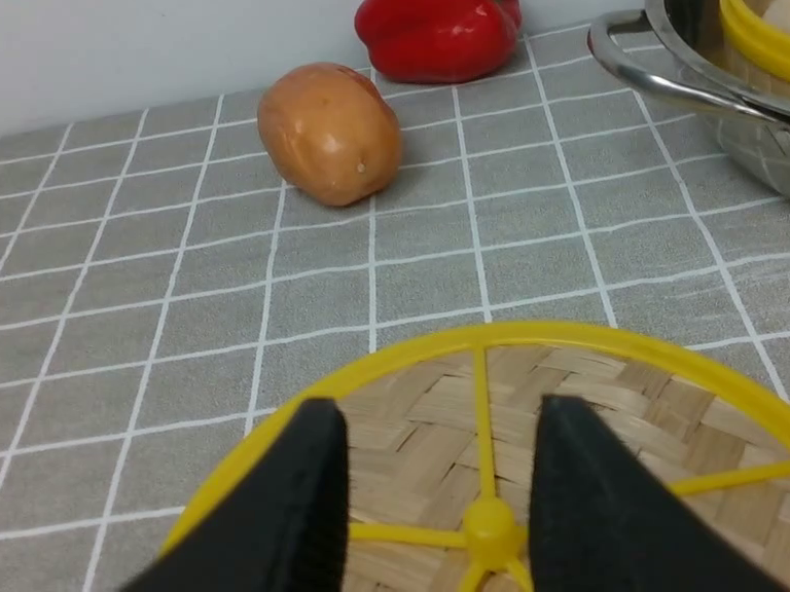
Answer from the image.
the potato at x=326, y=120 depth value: 395 mm.
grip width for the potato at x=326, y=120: 56 mm.
